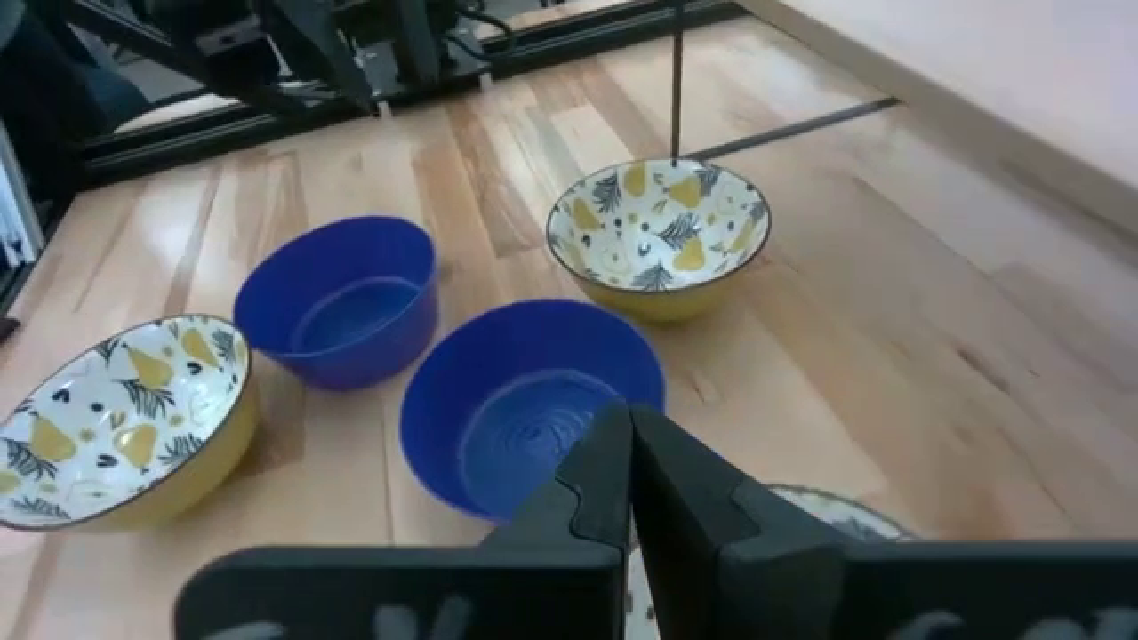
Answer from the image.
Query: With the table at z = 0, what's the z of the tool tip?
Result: Approximately 6.2 inches.
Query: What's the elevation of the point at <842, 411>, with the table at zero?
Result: Approximately 0.0 inches.
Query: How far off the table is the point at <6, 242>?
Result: Approximately 0.6 inches.
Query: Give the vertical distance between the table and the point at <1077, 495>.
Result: Approximately 0.0 inches.
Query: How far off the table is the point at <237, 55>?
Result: Approximately 6.0 inches.
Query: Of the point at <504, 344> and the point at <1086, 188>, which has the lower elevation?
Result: The point at <504, 344>.
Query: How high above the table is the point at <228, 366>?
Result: Approximately 1.4 inches.
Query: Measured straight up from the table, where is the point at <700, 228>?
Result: Approximately 1.0 inches.
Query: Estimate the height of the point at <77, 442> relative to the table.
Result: Approximately 1.3 inches.
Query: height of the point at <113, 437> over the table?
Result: Approximately 0.9 inches.
